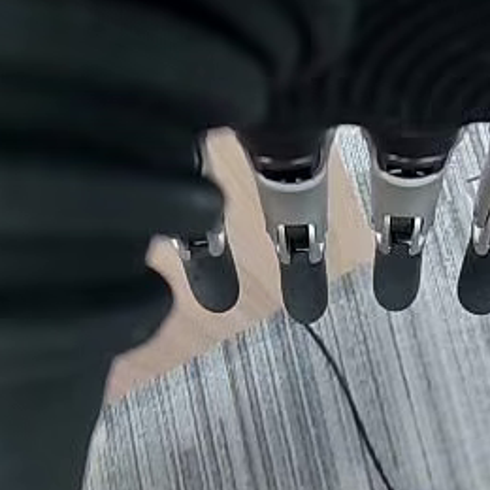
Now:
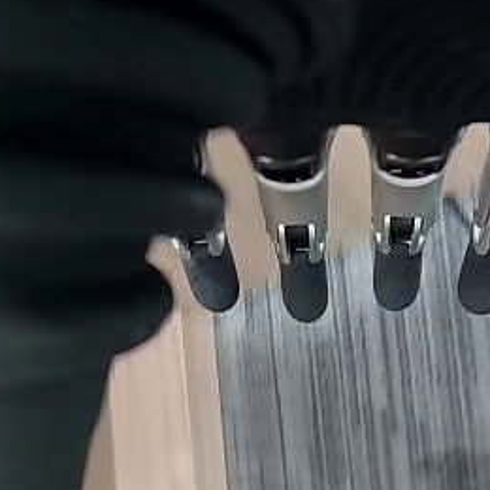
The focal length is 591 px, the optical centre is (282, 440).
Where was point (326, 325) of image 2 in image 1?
[189, 434]
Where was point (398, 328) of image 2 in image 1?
[259, 435]
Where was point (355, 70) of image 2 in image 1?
on the gripper
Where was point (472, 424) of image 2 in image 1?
out of view
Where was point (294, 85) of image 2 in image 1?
on the gripper
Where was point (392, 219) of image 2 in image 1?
on the gripper
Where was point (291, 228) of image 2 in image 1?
on the gripper
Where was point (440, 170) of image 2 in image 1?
on the gripper
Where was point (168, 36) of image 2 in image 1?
on the gripper
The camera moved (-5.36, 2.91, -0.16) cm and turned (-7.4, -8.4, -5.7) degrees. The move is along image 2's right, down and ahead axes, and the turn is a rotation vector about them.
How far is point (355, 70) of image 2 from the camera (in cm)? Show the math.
Match in image 1: it moves with the camera, so can't triangulate
Depth ≈ 6.2 cm
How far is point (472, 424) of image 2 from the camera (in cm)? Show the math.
Match in image 1: out of view, so can't triangulate
Depth ≈ 62.0 cm
